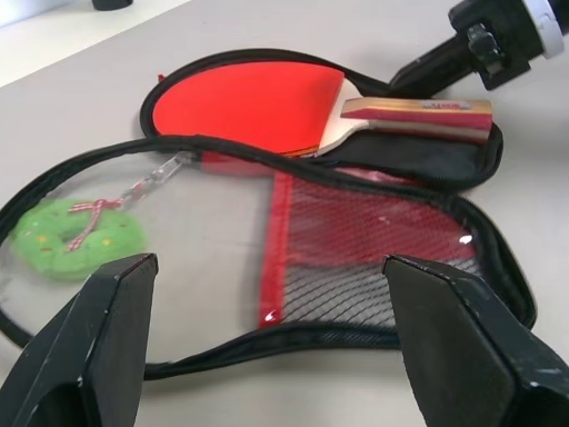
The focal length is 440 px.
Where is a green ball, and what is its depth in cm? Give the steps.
Pixel: (69, 235)
Opposite edges: (9, 240), (146, 240)
Size in pixels = 146 - 9 = 137 px
Real size ~ 7.9 cm
Distance from the camera = focal length * real size / size in pixels = 440 * 7.9 / 137 = 25.4 cm
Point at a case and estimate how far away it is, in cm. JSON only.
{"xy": [347, 262], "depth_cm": 22.6}
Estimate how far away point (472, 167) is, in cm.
27.9
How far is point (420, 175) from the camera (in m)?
0.268
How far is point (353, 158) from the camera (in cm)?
29.6
